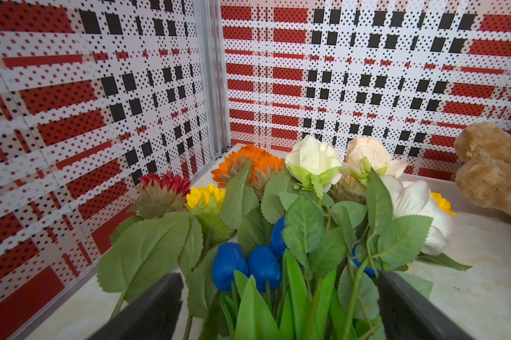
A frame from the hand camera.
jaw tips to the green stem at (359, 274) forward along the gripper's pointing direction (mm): 71
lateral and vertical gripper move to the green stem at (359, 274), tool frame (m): right: 0.077 and down: 0.089
